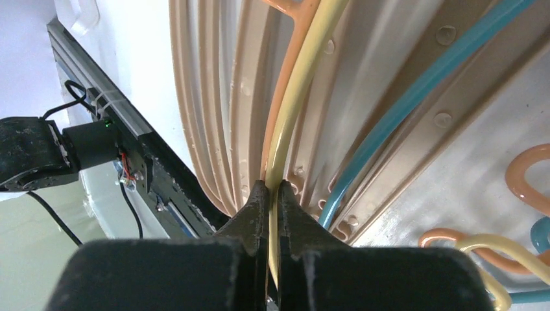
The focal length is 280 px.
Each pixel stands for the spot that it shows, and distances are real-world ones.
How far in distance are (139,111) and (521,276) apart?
1.360 ft

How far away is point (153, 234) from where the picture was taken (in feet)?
1.577

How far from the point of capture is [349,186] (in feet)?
0.516

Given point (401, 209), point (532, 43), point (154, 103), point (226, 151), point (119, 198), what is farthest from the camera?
point (119, 198)

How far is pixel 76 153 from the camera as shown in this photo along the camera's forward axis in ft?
1.211

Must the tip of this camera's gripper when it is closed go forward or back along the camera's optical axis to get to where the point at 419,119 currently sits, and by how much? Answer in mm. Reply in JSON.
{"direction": "back", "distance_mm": 26}

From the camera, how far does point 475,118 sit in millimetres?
110

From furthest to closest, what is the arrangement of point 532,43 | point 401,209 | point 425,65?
point 401,209
point 425,65
point 532,43

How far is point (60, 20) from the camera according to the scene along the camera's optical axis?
18.14 inches

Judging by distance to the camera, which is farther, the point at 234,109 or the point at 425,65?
the point at 234,109

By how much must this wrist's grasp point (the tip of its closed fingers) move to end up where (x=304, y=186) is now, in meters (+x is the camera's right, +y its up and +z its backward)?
(0.019, -0.004, -0.034)

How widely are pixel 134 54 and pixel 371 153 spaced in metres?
0.295

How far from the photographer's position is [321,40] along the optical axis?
98 millimetres

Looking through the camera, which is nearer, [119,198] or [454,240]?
[454,240]

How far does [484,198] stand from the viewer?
11.9cm

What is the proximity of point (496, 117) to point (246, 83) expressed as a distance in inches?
4.80

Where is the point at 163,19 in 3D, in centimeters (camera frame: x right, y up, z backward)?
(-10.2, 12.2, -24.8)

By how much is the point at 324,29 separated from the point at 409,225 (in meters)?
0.109

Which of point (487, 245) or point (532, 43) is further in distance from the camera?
point (487, 245)

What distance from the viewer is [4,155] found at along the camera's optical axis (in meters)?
0.314

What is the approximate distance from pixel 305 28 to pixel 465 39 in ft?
0.187

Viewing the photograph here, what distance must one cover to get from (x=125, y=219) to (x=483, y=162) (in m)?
0.649

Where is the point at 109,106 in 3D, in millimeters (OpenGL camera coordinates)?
(-251, 73, -415)

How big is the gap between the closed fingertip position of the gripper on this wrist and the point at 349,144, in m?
0.048

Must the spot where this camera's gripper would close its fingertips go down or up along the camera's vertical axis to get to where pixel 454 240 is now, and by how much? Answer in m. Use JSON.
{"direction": "down", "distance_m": 0.023}

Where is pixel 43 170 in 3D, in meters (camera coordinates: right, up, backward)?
(-0.283, -0.018, -0.334)

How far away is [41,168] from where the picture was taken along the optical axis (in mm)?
328
